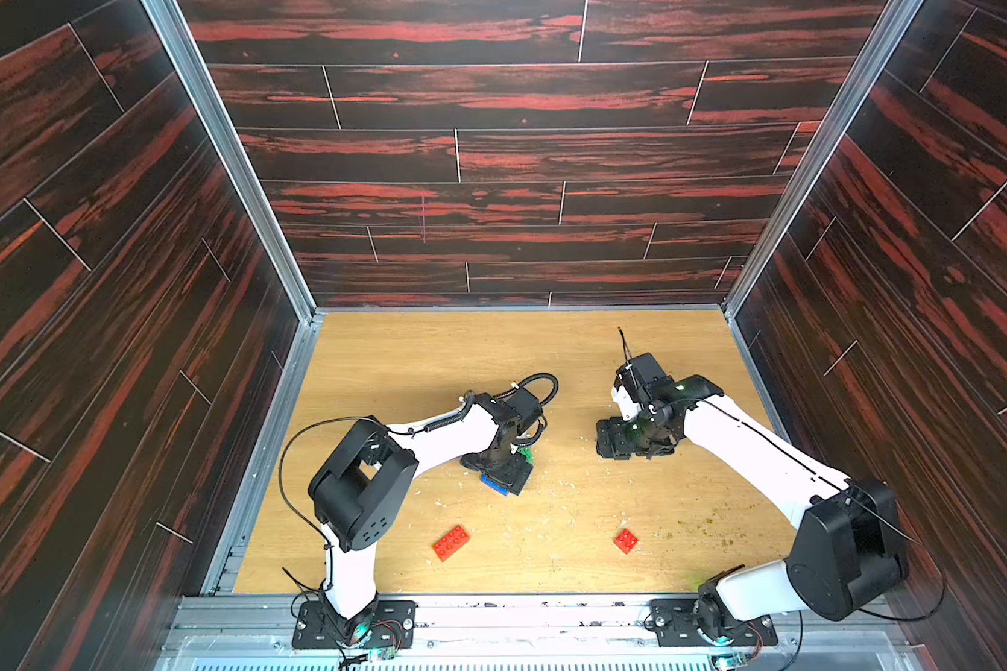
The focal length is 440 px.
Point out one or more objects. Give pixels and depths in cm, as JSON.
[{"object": "red lego brick", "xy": [453, 541], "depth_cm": 82.9}, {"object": "red small lego brick", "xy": [626, 541], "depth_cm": 82.6}]
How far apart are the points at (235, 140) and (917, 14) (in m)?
1.22
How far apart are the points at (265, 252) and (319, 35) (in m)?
0.50
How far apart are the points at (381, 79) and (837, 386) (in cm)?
103.9
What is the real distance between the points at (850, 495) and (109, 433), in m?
0.93
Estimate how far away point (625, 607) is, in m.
0.78
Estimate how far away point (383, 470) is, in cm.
48.7
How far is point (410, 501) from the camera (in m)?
0.89
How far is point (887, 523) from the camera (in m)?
0.43
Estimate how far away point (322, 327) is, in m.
1.20
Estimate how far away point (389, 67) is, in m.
0.79
